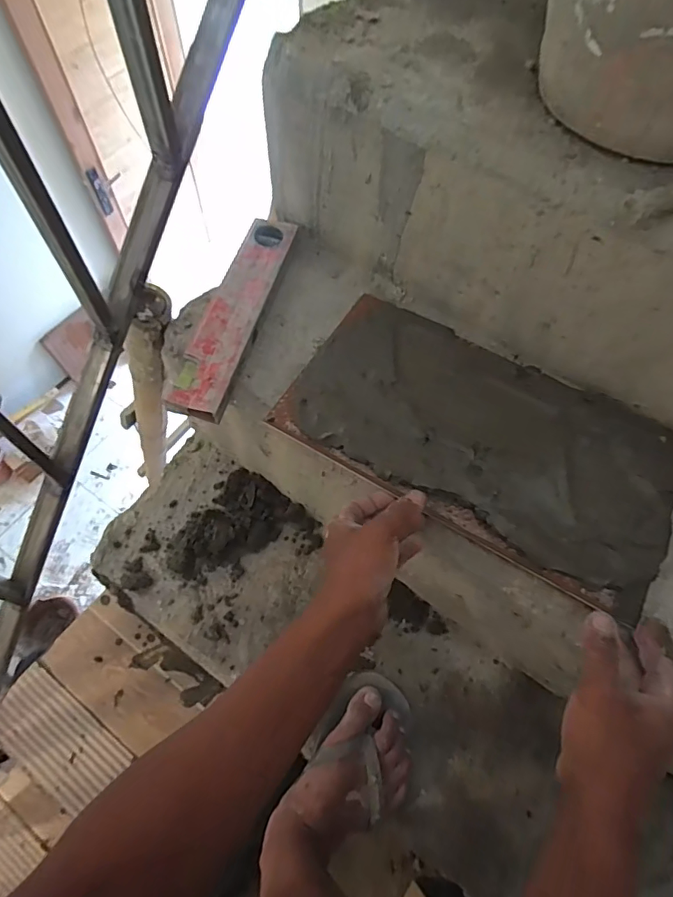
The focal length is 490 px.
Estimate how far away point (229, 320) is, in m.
0.550
